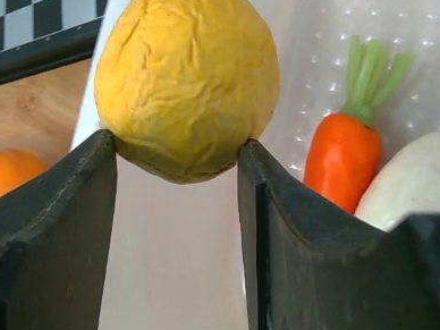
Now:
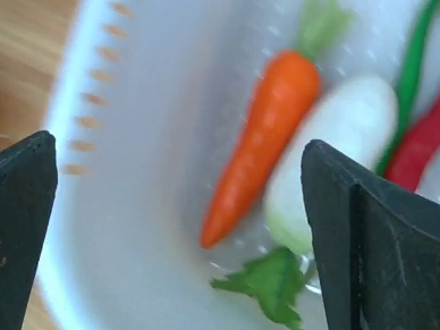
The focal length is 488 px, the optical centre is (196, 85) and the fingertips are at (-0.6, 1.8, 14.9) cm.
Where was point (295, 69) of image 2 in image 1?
[344, 135]
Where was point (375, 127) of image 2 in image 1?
out of view
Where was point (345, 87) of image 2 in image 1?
[408, 151]
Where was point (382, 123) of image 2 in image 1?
out of view
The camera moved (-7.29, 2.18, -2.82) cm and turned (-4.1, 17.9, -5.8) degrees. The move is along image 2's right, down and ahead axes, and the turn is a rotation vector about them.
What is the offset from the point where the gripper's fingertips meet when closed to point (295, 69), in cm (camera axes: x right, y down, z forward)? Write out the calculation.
Same point in image 1: (344, 135)
Lens distortion: small
Corrected for the turn = (344, 135) rotated by (4.1, -17.9, 5.8) degrees = (183, 105)
Disparity in x = 183 − 295 = -112 px
Pixels from centre = 183 − 196 = -13 px
Depth = (focal length × move right − pixels from centre × move ahead) ÷ disparity = (488 × (-7.29) − (-13) × (-2.82)) ÷ (-112) = (-3557.52 − 36.66) ÷ (-112) = -3594.18 ÷ (-112) = 32.1 cm
Right of the camera = (x − centre x) × depth ÷ focal length = (295 − 196) × 32.1 ÷ 488 = 6.5 cm
Down from the camera = (y − centre y) × depth ÷ focal length = (69 − 85) × 32.1 ÷ 488 = -1.1 cm
Offset = (right, down, depth) − fingertips = (6.5, -1.1, 32.1) − (-0.6, 1.8, 14.9) = (7.1, -2.9, 17.2) cm
Between the fingers? no
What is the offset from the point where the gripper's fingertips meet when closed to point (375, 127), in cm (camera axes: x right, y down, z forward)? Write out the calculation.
Same point in image 1: out of view, so can't triangulate
Estimated depth ≈ 30.6 cm
Right of the camera = (x − centre x) × depth ÷ focal length = (375 − 196) × 30.6 ÷ 488 = 11.2 cm
Down from the camera = (y − centre y) × depth ÷ focal length = (127 − 85) × 30.6 ÷ 488 = 2.6 cm
Offset = (right, down, depth) − fingertips = (11.2, 2.6, 30.6) − (-0.6, 1.8, 14.9) = (11.8, 0.8, 15.7) cm
Between the fingers? no
